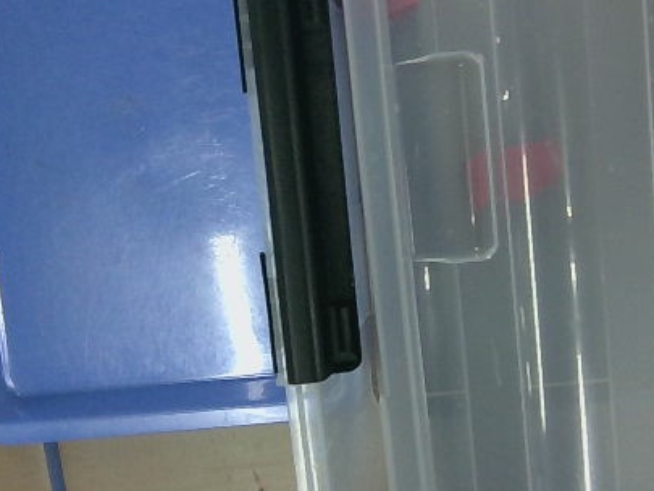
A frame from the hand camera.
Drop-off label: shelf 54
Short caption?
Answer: Clear plastic bin beside blue plastic
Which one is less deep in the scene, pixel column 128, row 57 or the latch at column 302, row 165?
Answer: The latch at column 302, row 165.
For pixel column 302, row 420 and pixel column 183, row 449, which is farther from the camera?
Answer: Pixel column 183, row 449.
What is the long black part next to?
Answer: The long black part is between the shiny blue plastic surface and the clear plastic container.
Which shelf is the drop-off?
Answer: Shelf 54
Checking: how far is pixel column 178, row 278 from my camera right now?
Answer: 0.496 m.
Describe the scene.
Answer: A shiny blue plastic surface fills the left side, with a long black plastic piece along its edge. To the right is a translucent plastic container with blurry red shapes showing through it. A light tan surface is visible at the bottom.
